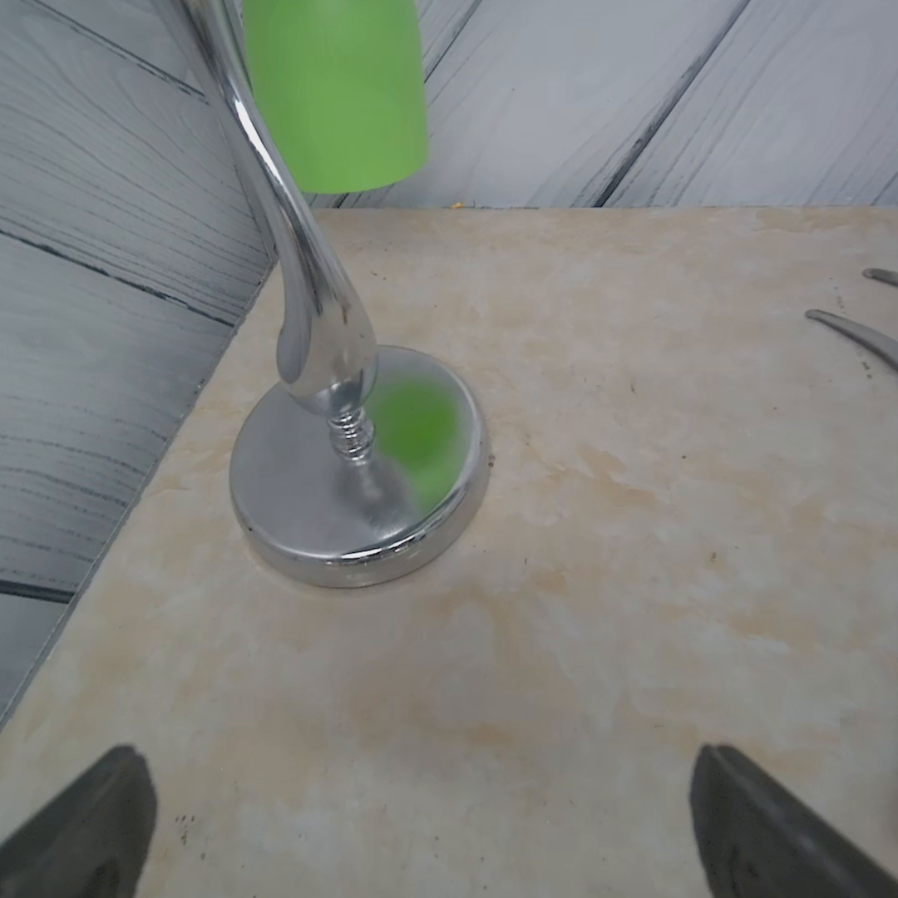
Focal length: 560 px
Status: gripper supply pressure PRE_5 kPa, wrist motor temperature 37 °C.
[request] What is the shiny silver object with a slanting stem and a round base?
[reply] It is a metal stand.
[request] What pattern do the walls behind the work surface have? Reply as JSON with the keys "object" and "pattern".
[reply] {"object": "walls", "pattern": "wood-grain planks with dark lines between them"}
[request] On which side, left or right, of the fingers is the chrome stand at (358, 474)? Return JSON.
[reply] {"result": "left"}
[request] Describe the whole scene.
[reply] A shiny metal stand with a round base stands on a beige, mottled surface, with a green cup-like object above and behind the base. Pale grey plank-patterned walls meet the surface at the back and left. Thin metal tips poke in from the right edge, and two dark, blurry gripper fingers show at the bottom corners.
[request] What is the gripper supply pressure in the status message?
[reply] The gripper supply pressure is PRE_5 kPa.
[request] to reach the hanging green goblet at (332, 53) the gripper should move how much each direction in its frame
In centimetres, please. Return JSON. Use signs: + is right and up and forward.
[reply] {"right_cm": -2.9, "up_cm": 11.9, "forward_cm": 19.3}
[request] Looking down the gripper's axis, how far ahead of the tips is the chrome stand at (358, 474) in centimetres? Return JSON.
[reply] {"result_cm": 18.8}
